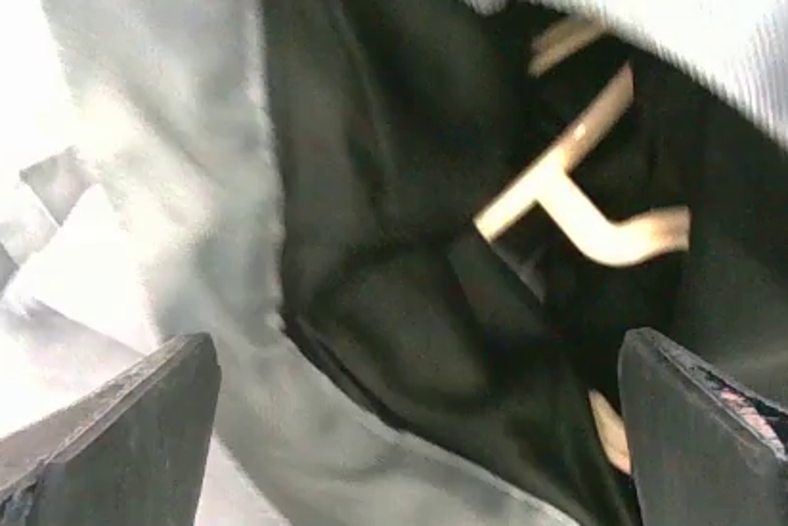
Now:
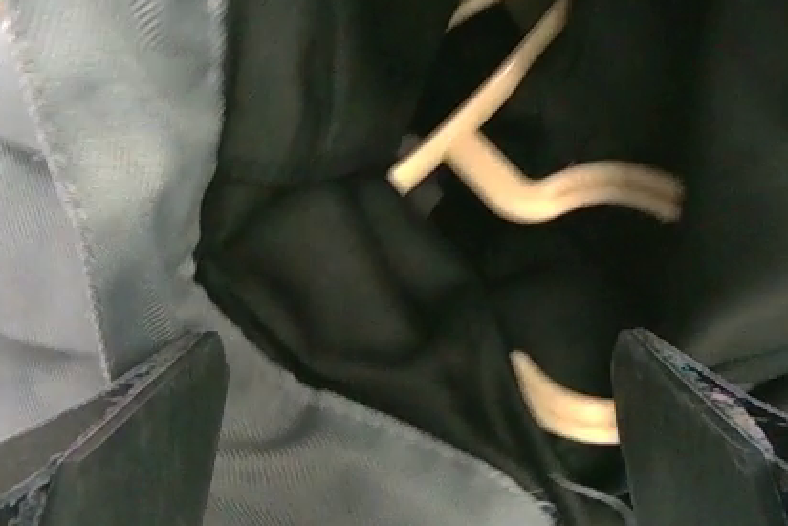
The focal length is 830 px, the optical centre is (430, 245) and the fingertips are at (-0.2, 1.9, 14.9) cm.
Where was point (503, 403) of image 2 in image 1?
[580, 454]
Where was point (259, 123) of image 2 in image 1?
[316, 191]
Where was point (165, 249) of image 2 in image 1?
[227, 292]
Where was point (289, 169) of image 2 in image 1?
[361, 232]
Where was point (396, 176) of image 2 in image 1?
[475, 223]
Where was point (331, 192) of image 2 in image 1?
[414, 251]
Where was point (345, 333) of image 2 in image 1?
[423, 380]
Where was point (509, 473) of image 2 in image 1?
[575, 517]
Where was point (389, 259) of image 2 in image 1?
[470, 311]
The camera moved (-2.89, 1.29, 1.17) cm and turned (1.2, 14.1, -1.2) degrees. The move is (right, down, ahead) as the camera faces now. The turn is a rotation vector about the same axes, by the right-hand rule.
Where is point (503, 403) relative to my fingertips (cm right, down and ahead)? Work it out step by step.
In image 1: (580, 454)
Lens distortion: small
With the camera's turn undone = (580, 454) rotated by (-1.2, -14.1, 1.2) degrees = (370, 471)
Parallax in x = 370 − 503 = -133 px
Pixels from centre = 370 − 430 = -60 px
Depth = (focal length × move right − pixels from centre × move ahead) / parallax = (830 × (-2.89) − (-60) × 1.17) / (-133) = (-2398.7 − (-70.2)) / (-133) = -2328.5 / (-133) = 17.5 cm
Right of the camera = (x − centre x) × depth / focal length = (503 − 430) × 17.5 / 830 = 1.5 cm
Down from the camera = (y − centre y) × depth / focal length = (403 − 245) × 17.5 / 830 = 3.3 cm
From the fingertips = (right, down, depth) − fingertips = (1.5, 3.3, 17.5) − (-0.2, 1.9, 14.9) = (1.7, 1.4, 2.6) cm
Between the fingers? no
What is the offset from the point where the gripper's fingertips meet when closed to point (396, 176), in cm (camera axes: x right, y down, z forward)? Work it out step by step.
In image 1: (475, 223)
Lens distortion: small
With the camera's turn undone = (475, 223) rotated by (-1.2, -14.1, 1.2) degrees = (269, 239)
Parallax in x = 269 − 396 = -127 px
Pixels from centre = 269 − 430 = -161 px
Depth = (focal length × move right − pixels from centre × move ahead) / parallax = (830 × (-2.89) − (-161) × 1.17) / (-127) = (-2398.7 − (-188.37)) / (-127) = -2210.33 / (-127) = 17.4 cm
Right of the camera = (x − centre x) × depth / focal length = (396 − 430) × 17.4 / 830 = -0.7 cm
Down from the camera = (y − centre y) × depth / focal length = (176 − 245) × 17.4 / 830 = -1.4 cm
From the fingertips = (right, down, depth) − fingertips = (-0.7, -1.4, 17.4) − (-0.2, 1.9, 14.9) = (-0.5, -3.3, 2.5) cm
Between the fingers? no
